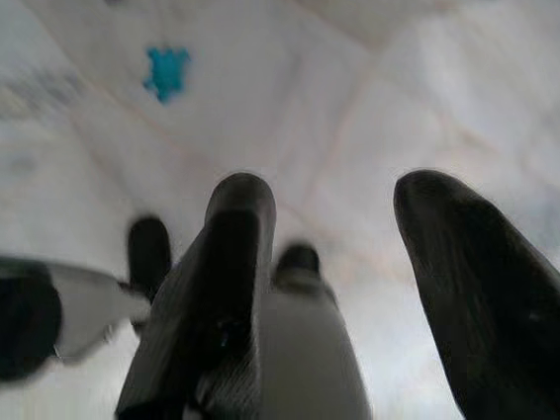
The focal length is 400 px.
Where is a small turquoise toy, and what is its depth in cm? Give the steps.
Location: (165, 81)
Edge pixels: (163, 103), (168, 48)
Size in the image = √((168 - 163)² + (103 - 48)²) = 55 px
True size ≈ 9.2 cm
Distance = focal length × true size / size in the image = 400 × 9.2 / 55 = 66.9 cm
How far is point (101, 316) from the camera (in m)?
0.420
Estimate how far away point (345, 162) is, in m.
0.639
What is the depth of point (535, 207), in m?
0.613
